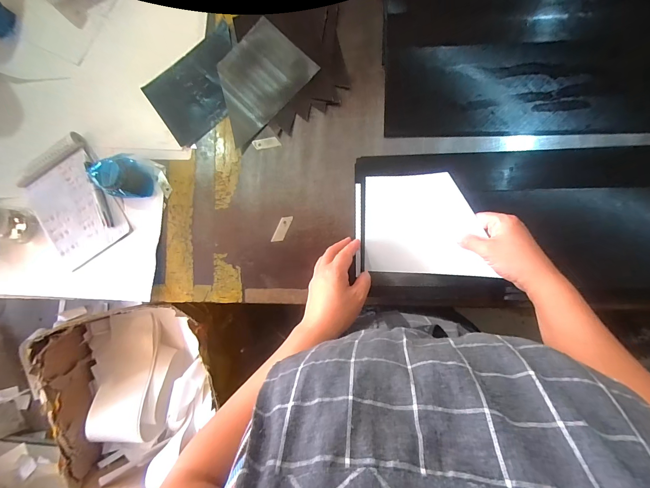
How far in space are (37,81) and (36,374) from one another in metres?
0.773

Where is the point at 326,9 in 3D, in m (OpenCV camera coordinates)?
(0.003, -0.395, 0.491)

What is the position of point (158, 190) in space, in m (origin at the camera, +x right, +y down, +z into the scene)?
(-0.296, -0.094, 0.520)

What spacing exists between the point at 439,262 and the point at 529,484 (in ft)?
1.020

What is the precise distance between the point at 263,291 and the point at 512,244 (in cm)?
35.5

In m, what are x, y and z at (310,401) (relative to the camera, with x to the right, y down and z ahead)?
(-0.009, 0.097, 0.181)

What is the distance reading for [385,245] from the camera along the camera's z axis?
0.442 metres

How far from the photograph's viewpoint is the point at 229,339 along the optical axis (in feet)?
2.633

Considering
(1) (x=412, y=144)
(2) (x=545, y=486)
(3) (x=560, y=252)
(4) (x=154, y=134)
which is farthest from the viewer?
(3) (x=560, y=252)

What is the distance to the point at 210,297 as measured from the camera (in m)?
0.483

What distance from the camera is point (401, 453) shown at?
0.151m

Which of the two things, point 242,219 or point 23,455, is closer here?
point 242,219

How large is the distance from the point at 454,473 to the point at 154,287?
0.498 meters

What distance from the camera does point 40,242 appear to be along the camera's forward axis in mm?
539

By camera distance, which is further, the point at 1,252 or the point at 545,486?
the point at 1,252

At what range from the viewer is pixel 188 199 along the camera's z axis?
0.508 metres

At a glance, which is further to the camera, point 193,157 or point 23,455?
point 23,455

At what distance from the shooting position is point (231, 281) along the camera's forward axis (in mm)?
483

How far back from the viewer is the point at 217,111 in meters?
0.507

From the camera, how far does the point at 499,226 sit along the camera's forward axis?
36.7 centimetres

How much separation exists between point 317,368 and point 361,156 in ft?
1.143

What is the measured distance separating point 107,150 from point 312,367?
0.568 m

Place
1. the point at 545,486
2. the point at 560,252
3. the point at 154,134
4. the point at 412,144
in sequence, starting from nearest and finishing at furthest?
1. the point at 545,486
2. the point at 412,144
3. the point at 154,134
4. the point at 560,252
